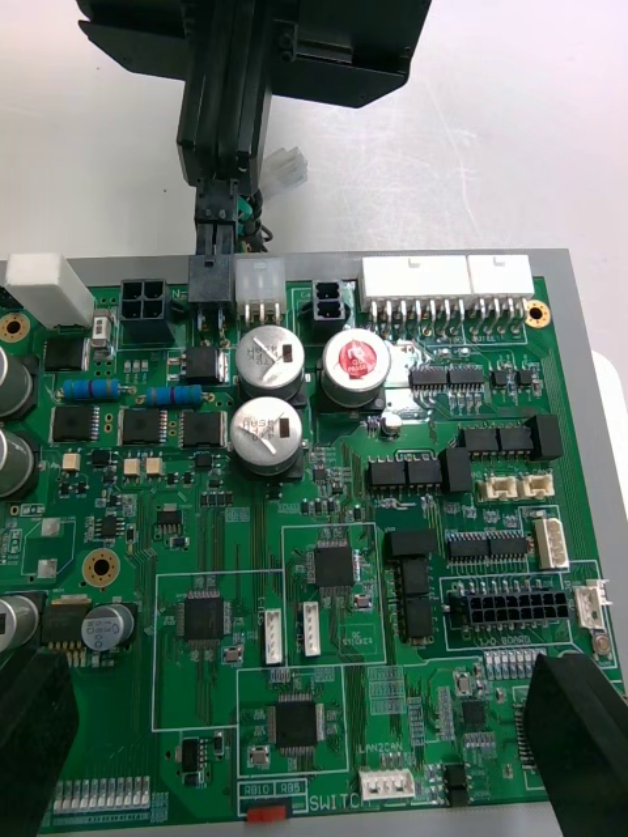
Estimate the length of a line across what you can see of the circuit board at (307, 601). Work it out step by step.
Real span ~ 12.9 cm
Edge pixels: (285, 300), (324, 814)
Span in pixels = sqrt((324 - 285)**2 + (814 - 300)**2) = 515 px
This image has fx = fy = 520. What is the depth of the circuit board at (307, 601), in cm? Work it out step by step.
Depth = focal length * real span / span in pixels = 520 * 12.9 / 515 = 13.0 cm
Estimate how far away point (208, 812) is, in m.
0.117
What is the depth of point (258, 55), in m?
0.156
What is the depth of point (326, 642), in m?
0.128
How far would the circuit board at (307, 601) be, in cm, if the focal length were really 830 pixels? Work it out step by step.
Depth = focal length * real span / span in pixels = 830 * 12.9 / 515 = 20.8 cm
